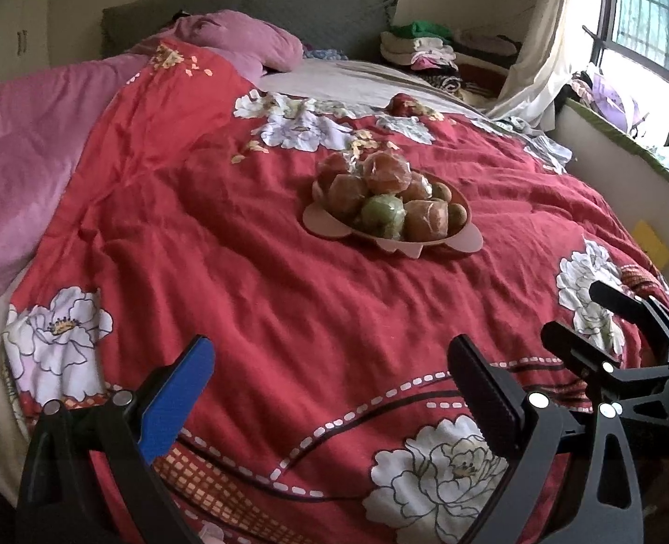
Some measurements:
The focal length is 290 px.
1. What's the depth of the red floral quilt seen at <283, 289> in this frame?
Approximately 7.6 in.
2. For this image, determine the depth of the pink plate seen at <466, 242>.
It's 9.0 in away.
3. Does point <360, 34> appear closer to the camera than point <375, 75> in this picture?
no
4. In the actual world, point <375, 75> is how far from the pink plate seen at <466, 242>?
Estimated: 43.6 in.
